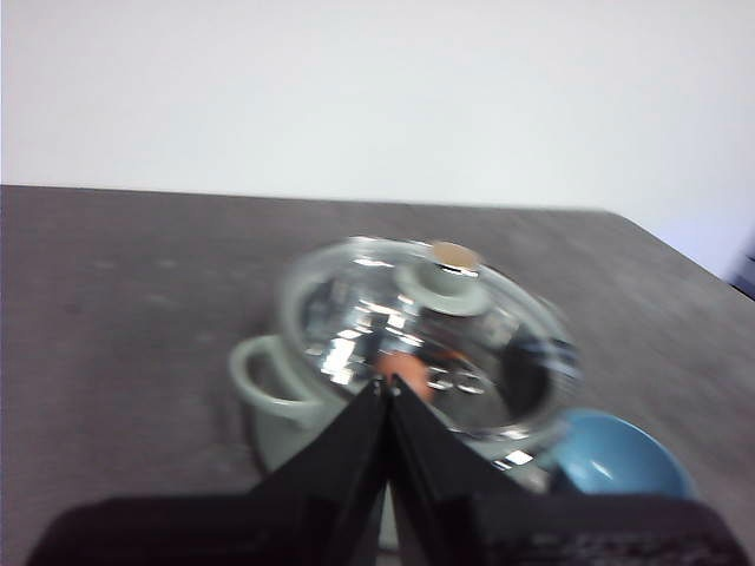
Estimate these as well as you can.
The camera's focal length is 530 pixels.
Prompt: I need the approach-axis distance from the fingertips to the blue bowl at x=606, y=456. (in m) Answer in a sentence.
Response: The approach-axis offset between the TCP and the blue bowl is 0.292 metres.

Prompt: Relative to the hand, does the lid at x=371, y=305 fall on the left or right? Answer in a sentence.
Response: For alignment with the lid, the direction of travel is left.

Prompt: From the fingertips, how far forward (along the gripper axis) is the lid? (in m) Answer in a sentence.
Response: Along the gripper's pointing direction, the lid lies ahead of the fingertips by 0.313 metres.

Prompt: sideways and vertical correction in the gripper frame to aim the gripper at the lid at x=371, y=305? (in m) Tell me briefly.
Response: It's 0.013 metres to the left and 0.109 metres down.

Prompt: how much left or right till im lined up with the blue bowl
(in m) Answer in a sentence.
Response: Measured left/right from the fingertips, the blue bowl sits 0.202 metres to the right.

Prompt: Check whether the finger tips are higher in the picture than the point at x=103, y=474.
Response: Yes.

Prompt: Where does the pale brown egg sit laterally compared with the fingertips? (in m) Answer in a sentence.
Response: The arm's lateral step to align the jaws with the pale brown egg is 0.011 metres to the right.

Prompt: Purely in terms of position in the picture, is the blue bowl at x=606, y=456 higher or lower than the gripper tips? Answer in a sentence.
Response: In the picture, the blue bowl at x=606, y=456 appears lower than the gripper tips.

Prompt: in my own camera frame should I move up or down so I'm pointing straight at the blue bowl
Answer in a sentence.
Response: Judging by the wrist camera, the tool tip reaches alignment with the blue bowl by moving down.

